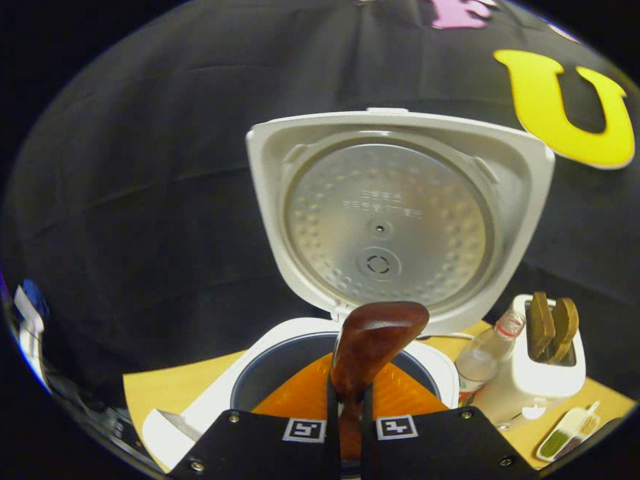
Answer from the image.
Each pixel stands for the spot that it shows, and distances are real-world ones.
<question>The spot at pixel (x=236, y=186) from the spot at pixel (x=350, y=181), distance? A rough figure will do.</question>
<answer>The spot at pixel (x=236, y=186) and the spot at pixel (x=350, y=181) are 30in apart.</answer>
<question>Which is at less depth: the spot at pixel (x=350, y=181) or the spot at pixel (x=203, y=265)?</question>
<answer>In this photo, of the spot at pixel (x=350, y=181) and the spot at pixel (x=203, y=265), the one closer to the camera is the spot at pixel (x=350, y=181).</answer>
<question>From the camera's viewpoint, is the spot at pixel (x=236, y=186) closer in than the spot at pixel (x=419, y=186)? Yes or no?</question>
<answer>no</answer>
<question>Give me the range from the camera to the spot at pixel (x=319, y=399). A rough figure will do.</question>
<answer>Relative to the camera, the spot at pixel (x=319, y=399) sits at a depth of 3in.</answer>
